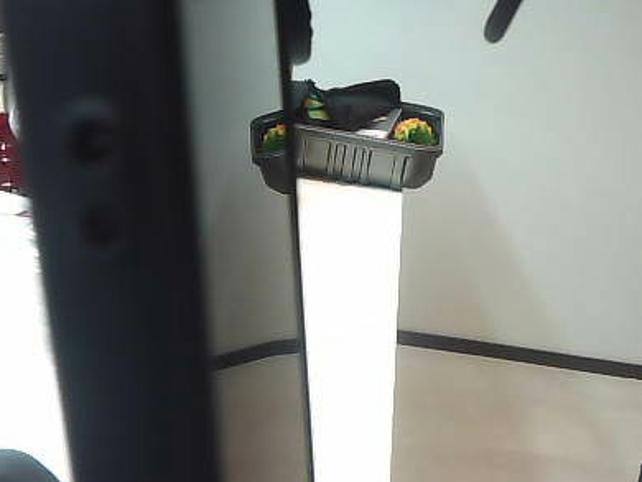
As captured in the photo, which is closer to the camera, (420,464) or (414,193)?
(420,464)

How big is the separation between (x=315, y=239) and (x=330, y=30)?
3.641 ft

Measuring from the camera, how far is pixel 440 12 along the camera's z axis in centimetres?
206.1

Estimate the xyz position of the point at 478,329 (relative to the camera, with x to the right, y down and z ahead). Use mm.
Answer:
(498, 282, 2356)

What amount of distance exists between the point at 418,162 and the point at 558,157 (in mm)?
868

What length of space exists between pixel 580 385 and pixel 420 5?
4.073 feet

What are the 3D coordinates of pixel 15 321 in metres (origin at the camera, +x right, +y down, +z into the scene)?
(-0.311, 0.082, 0.772)

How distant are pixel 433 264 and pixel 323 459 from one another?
169.8 cm

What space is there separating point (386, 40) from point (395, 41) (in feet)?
0.09

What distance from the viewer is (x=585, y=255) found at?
2224 millimetres

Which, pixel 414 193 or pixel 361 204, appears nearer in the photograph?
pixel 361 204

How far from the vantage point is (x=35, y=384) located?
719 mm

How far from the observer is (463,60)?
2094 millimetres

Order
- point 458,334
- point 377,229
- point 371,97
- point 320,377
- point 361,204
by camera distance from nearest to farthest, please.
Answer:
point 320,377, point 377,229, point 361,204, point 371,97, point 458,334

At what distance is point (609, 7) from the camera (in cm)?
199.1

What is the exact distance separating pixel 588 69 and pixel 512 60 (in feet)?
0.68

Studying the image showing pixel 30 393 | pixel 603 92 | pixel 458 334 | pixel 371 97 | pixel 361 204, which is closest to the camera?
pixel 30 393

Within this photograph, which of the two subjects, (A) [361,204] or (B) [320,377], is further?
(A) [361,204]

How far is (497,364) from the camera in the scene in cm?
237.0

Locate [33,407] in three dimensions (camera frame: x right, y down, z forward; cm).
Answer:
(-25.9, 15.0, 68.4)

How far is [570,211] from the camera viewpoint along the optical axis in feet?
7.18

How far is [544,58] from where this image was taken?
6.754ft

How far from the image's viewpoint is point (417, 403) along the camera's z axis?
2.10m
